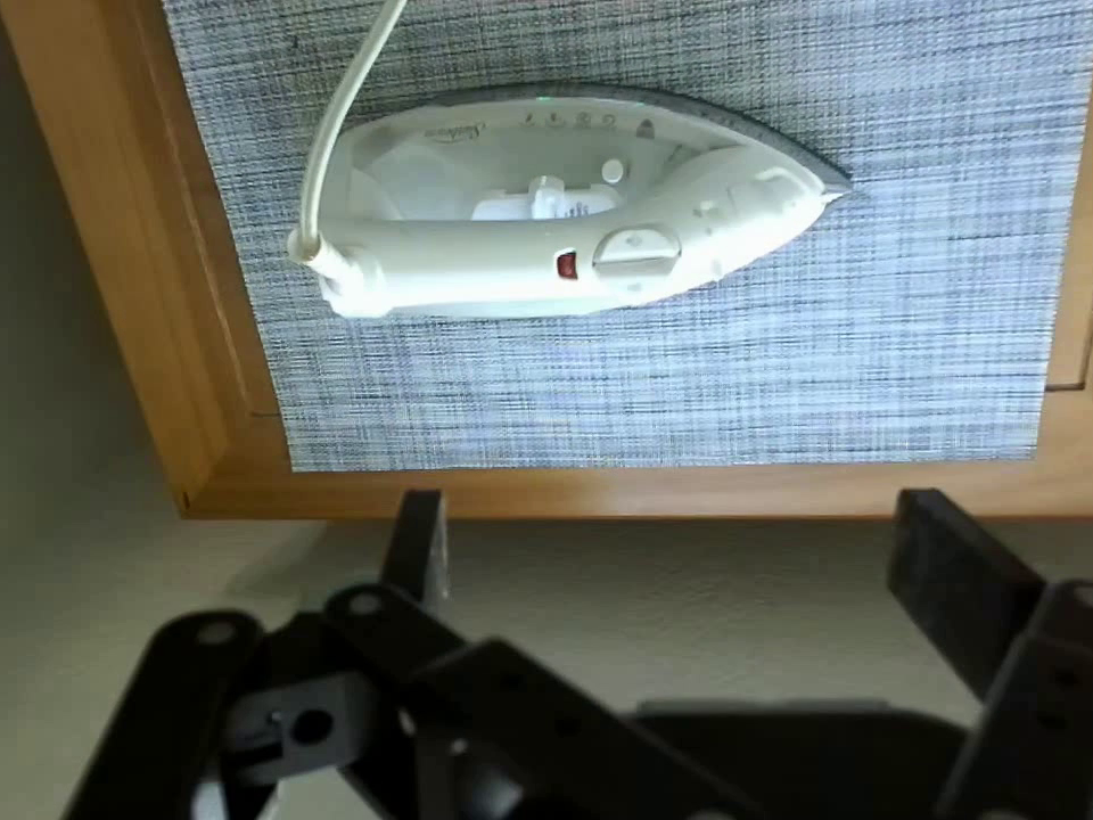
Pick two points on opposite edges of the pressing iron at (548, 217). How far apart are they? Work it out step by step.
Actual span ~ 16.8 cm
Endpoints: (315, 138), (721, 276)
Span in pixels = sqrt((721 - 315)**2 + (276 - 138)**2) = 429 px
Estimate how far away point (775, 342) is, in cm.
45.9
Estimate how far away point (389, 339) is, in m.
0.504
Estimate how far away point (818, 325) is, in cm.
45.0
